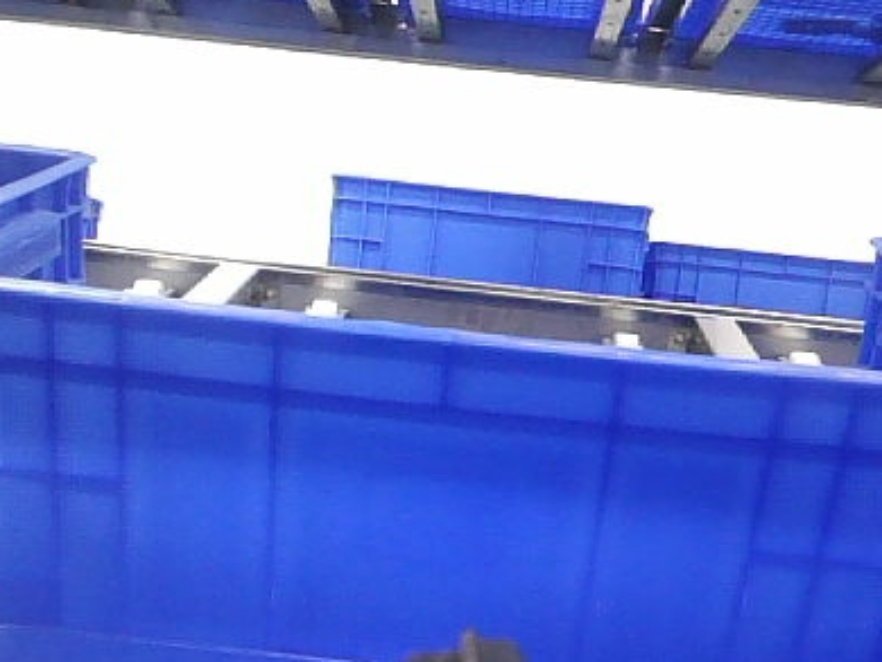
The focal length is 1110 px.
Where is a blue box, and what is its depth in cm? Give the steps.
Location: (390, 227)
Opposite edges: (333, 220), (646, 252)
Apparent size = sqrt((646 - 333)**2 + (252 - 220)**2) = 315 px
Actual size ~ 42.4 cm
Distance from the camera = focal length * actual size / apparent size = 1110 * 42.4 / 315 = 149.4 cm
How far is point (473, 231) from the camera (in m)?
1.501
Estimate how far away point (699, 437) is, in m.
0.452
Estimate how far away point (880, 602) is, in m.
0.472
